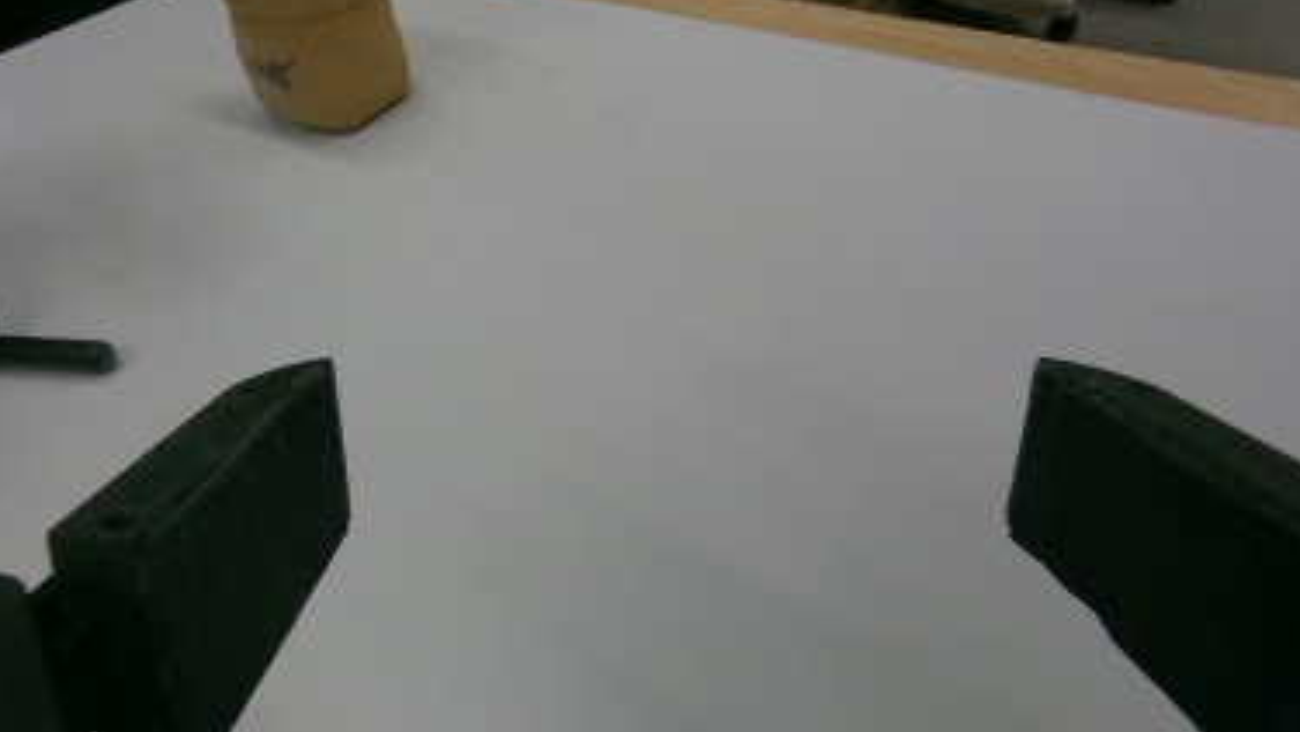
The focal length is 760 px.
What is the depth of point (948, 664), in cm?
17.8
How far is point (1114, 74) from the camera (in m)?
0.398
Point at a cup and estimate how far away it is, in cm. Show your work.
Position in the image: (310, 32)
Edge pixels: (236, 49), (390, 9)
Size in the image = sqrt((390 - 236)^2 + (49 - 9)^2) = 159 px
Physical size: about 7.7 cm
Depth = focal length * physical size / size in the image = 760 * 7.7 / 159 = 36.8 cm
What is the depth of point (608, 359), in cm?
25.6
